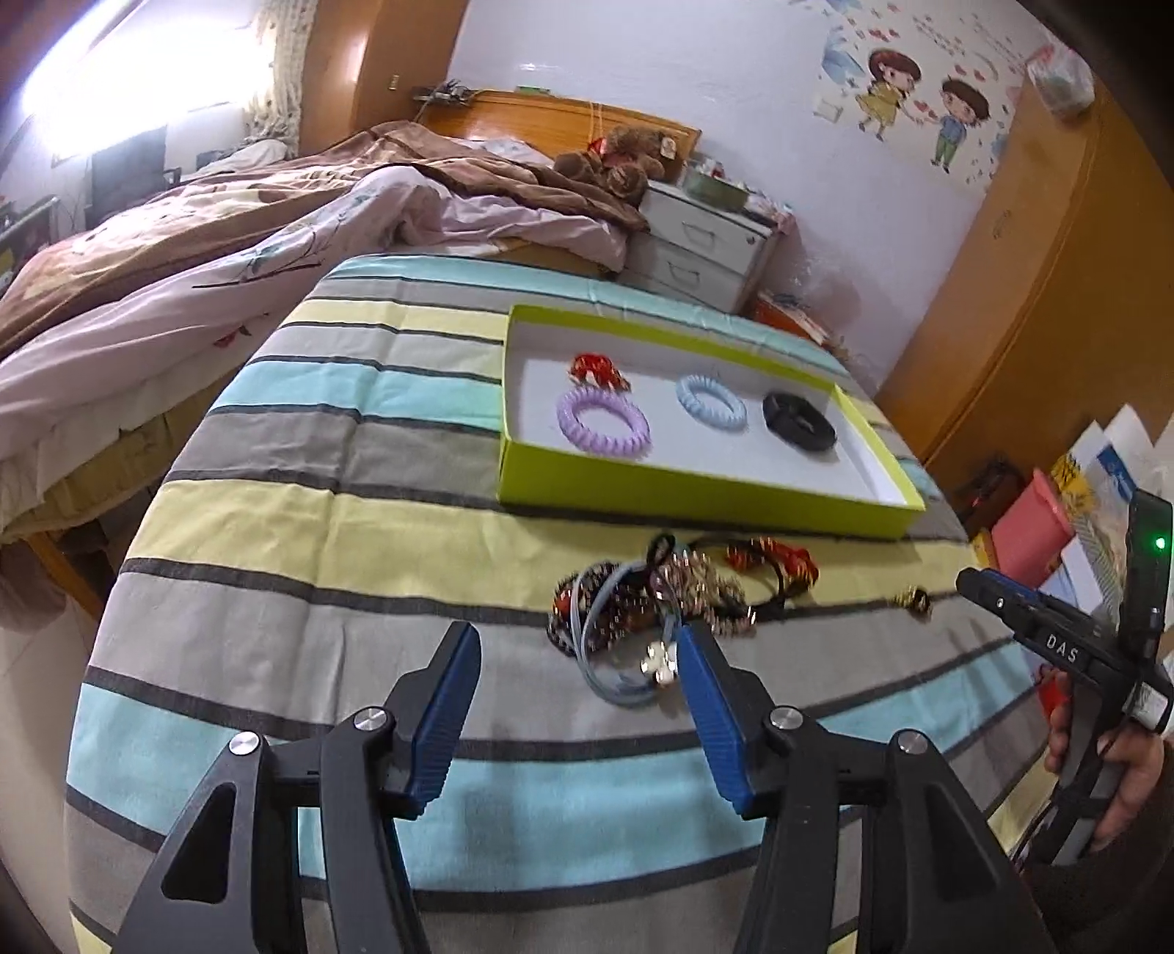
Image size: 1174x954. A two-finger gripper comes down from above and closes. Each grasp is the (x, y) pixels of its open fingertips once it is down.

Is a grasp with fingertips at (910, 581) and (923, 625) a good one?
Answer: Yes

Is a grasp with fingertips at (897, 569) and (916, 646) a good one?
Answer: No

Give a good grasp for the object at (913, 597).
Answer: [[908, 567], [924, 641]]

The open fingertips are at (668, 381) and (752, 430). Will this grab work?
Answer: Yes

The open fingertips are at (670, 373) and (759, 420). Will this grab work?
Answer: No

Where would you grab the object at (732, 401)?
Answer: [[663, 381], [756, 432]]

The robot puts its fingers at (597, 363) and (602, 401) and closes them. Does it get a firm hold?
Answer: Yes

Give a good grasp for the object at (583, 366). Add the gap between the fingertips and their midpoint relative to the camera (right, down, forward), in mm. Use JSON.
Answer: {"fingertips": [[566, 360], [586, 398]], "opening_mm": 43, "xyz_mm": [-4, -84, 271]}

